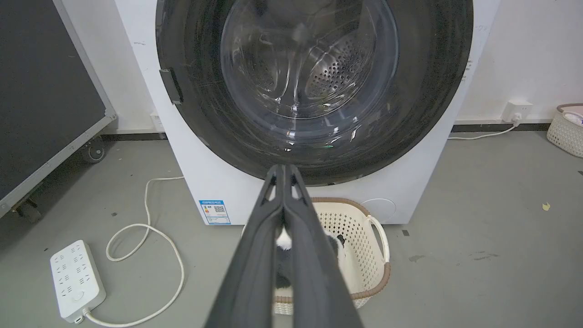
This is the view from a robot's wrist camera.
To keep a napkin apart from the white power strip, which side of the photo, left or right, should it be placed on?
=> Right.
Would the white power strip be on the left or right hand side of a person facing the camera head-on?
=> Right.
